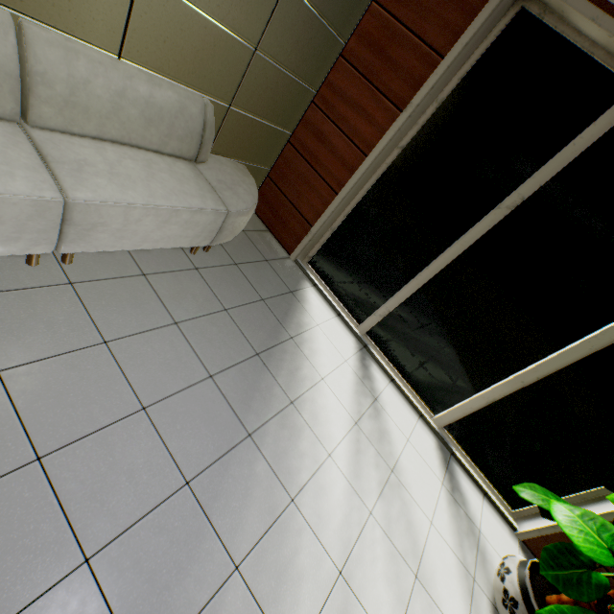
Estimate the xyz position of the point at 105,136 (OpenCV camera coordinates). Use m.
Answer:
(-1.43, -1.20, 2.17)

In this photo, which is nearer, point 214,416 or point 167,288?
point 214,416

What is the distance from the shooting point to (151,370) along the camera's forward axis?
2008mm

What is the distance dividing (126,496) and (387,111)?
3.72 meters

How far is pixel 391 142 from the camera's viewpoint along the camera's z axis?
3.15 m

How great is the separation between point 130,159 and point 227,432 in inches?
80.9

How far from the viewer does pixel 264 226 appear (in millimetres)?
4188

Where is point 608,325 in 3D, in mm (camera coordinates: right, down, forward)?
(2565, 159, 2609)

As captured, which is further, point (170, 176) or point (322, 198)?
point (322, 198)

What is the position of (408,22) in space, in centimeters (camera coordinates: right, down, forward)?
(94, -263, 284)

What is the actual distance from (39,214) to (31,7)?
113cm

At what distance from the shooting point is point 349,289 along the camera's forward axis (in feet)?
12.8

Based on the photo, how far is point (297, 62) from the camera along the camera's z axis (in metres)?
2.99

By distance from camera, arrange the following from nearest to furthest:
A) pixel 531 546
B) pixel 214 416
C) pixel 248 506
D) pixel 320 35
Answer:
1. pixel 248 506
2. pixel 214 416
3. pixel 320 35
4. pixel 531 546

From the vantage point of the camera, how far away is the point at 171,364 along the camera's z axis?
2121 millimetres

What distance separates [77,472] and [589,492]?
13.7 ft

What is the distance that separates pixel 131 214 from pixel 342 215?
2371mm

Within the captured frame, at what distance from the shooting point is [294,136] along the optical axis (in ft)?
12.2

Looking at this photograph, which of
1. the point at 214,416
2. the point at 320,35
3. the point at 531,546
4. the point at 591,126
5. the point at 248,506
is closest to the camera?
the point at 248,506

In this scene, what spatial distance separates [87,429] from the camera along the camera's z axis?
161 cm

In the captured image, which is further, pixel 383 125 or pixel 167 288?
pixel 383 125

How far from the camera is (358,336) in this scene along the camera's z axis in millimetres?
3773

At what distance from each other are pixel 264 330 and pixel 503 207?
2.48 meters
